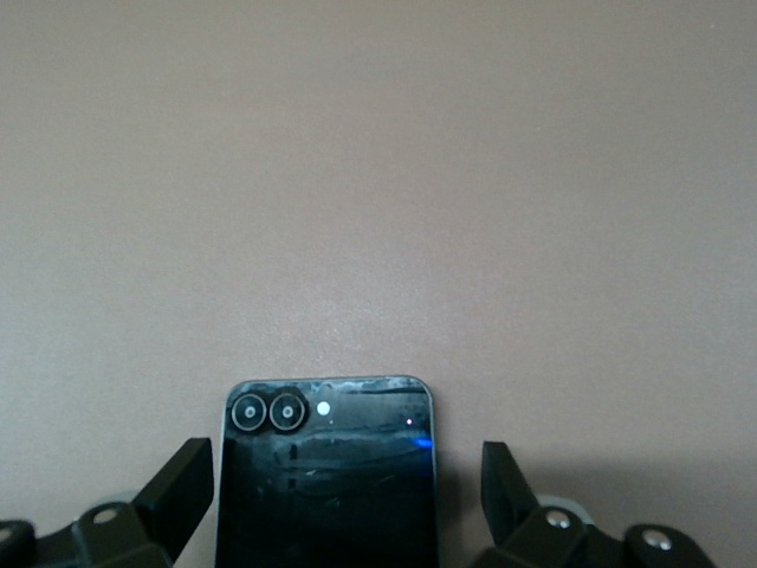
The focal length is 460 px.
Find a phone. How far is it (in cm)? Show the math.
Location: (329, 464)
Edge pixels: (221, 472), (434, 472)
Apparent size = 434 - 221 = 213 px
Actual size: about 6.9 cm
Distance = focal length * actual size / apparent size = 460 * 6.9 / 213 = 14.9 cm
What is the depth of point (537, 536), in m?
0.10
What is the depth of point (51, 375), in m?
0.18
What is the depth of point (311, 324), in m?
0.17
